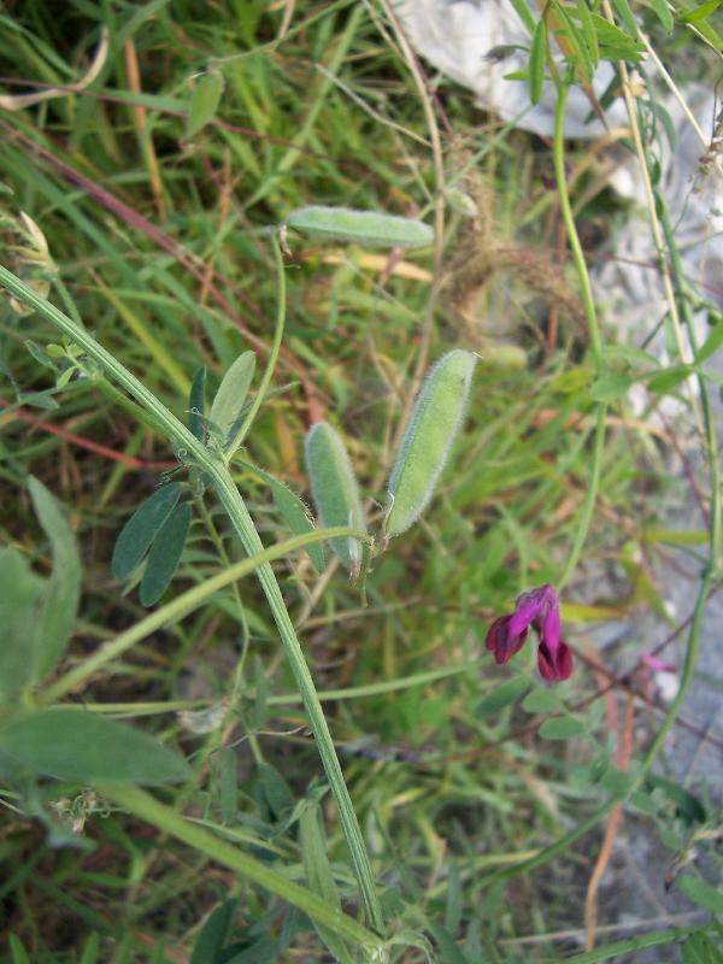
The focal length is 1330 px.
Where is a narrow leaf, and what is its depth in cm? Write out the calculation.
Location: (54, 585)
Endpoints: (35, 478), (54, 666)
Size in the image = sqrt((54 - 35)^2 + (666 - 478)^2) = 189 px
Physical size ≈ 2.2 cm
Distance = focal length * physical size / size in the image = 1330 * 2.2 / 189 = 15.5 cm
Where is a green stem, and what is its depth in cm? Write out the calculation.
Location: (592, 334)
Endpoints: (559, 81), (566, 583)
Size in the image = sqrt((566 - 559)^2 + (583 - 81)^2) = 502 px
Physical size ≈ 9.0 cm
Distance = focal length * physical size / size in the image = 1330 * 9.0 / 502 = 23.8 cm
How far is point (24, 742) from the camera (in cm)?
14.5
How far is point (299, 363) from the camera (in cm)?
32.2
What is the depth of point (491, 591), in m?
0.320
